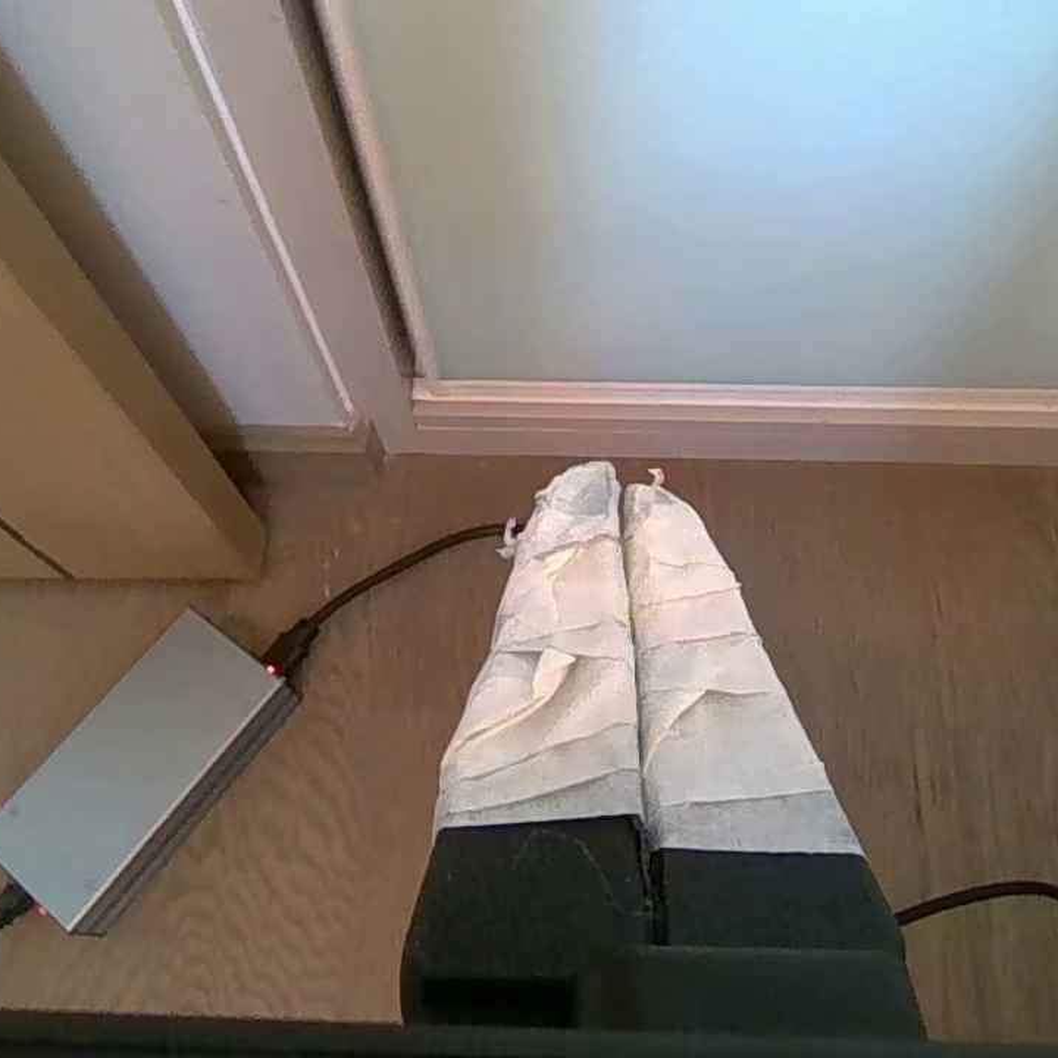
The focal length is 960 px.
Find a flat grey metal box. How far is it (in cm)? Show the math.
Location: (135, 773)
Opposite edges: (29, 896), (253, 655)
Span in the image = sqrt((253 - 29)^2 + (896 - 655)^2) = 329 px
True span ≈ 21.5 cm
Distance = focal length * true span / span in the image = 960 * 21.5 / 329 = 62.7 cm
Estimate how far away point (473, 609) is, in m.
0.76
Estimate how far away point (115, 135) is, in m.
0.49
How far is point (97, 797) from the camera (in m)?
0.66
